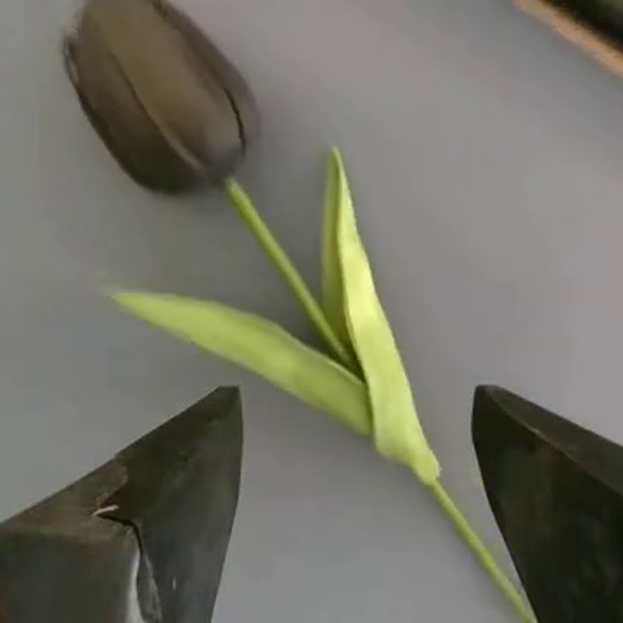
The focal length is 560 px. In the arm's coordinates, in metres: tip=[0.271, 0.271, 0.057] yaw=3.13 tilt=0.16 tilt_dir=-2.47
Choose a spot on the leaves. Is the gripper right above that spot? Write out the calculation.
Leaves: at (345, 338)
Spot straight below the gripper: (322, 345)
Gap right in the image ~ 0.007 m
Gap up in the image ~ 0.001 m
Image right, in the arm's axes = (cos(yaw), sin(yaw)) = (cos(3.13), sin(3.13)) = (-1.000, 0.012)
Image up, in the arm's axes = (-sin(yaw), cos(yaw)) = (-0.012, -1.000)
Move = gap right * image right + gap up * image up = 0.007 * (-1.000, 0.012) + 0.001 * (-0.012, -1.000) = (-0.007, -0.001) m
New position = tip + move = (0.271, 0.271) + (-0.007, -0.001) = (0.264, 0.270) m
Length of the move = sqrt((-0.007)**2 + (-0.001)**2) = 0.007 m
Lined up (within 0.02 m)? 0.007 < 0.02, so yes
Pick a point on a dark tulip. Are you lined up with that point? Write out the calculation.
Dark tulip: at (160, 111)
Spot straight below the gripper: (322, 345)
Gap right in the image ~ -0.038 m
Gap up in the image ~ 0.059 m
Image right, in the arm's axes = (cos(yaw), sin(yaw)) = (cos(3.13), sin(3.13)) = (-1.000, 0.012)
Image up, in the arm's axes = (-sin(yaw), cos(yaw)) = (-0.012, -1.000)
Move = gap right * image right + gap up * image up = -0.038 * (-1.000, 0.012) + 0.059 * (-0.012, -1.000) = (0.037, -0.059) m
New position = tip + move = (0.271, 0.271) + (0.037, -0.059) = (0.308, 0.212) m
Length of the move = sqrt(0.037**2 + (-0.059)**2) = 0.070 m
Lined up (within 0.02 m)? 0.070 >= 0.02, so no
